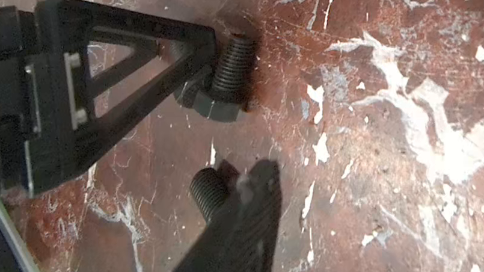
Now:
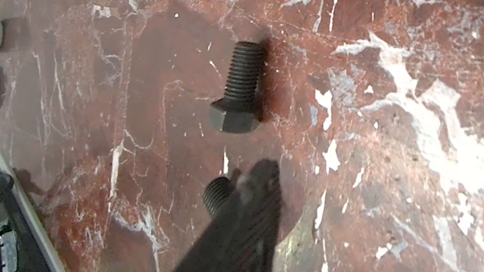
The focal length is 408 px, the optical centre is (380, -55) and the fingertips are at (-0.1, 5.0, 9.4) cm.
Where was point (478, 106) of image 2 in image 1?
[464, 104]
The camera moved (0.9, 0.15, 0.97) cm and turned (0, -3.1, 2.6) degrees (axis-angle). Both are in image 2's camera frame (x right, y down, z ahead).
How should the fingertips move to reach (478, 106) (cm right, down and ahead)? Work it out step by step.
Match in image 1: (464, 104)
Lens distortion: small
Corrected for the turn = (464, 104) rotated by (0, 3.1, -2.6) degrees = (495, 102)
Disparity in x = 495 - 478 = 17 px
Pixels from centre = 495 - 380 = 115 px
Depth = (focal length * move right - pixels from centre * move ahead) / disparity = (408 * 0.9 - 115 * 0.97) / 17 = (367.2 - 111.55) / 17 = 255.65 / 17 = 15.0 cm
Right of the camera: about 3.6 cm
Down from the camera: about 5.5 cm
Offset = (right, down, depth) - fingertips = (3.6, 5.5, 15.0) - (-0.1, 5.0, 9.4) = (3.7, 0.5, 5.6) cm
Between the fingers? no
